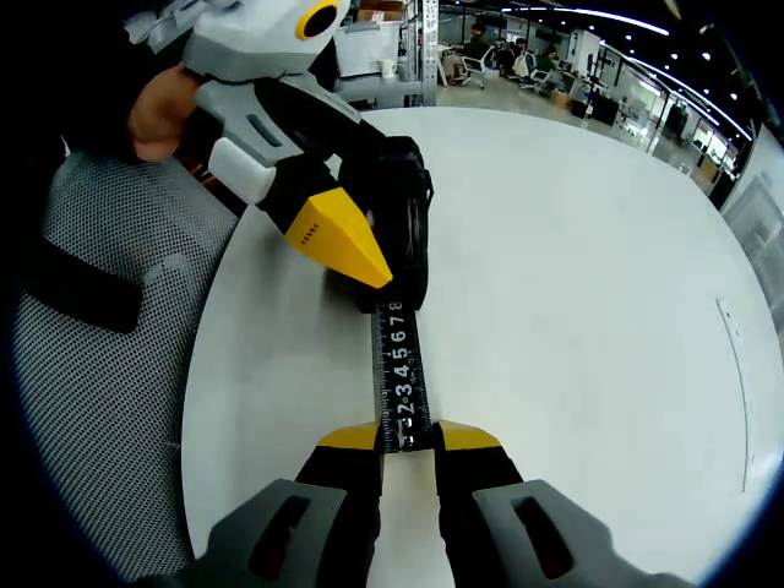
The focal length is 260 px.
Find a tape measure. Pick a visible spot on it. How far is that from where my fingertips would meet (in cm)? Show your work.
Where the fingertips would meet: pixel (408, 420), depth ≈ 12.5 cm
Tape measure: pixel (401, 391), depth ≈ 11.6 cm
Forward = object depth − fingertip depth = 11.6 − 12.5 = -0.9 cm
Right of the fingertips ≈ -0.4 cm
Down from the fingertips ≈ -2.0 cm
Total distance = √(forward² + right² + down²) = √((-0.9)² + (-0.4)² + (-2.0)²) = 2.2 cm
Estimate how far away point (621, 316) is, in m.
0.15
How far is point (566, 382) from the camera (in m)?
0.13
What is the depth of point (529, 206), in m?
0.21
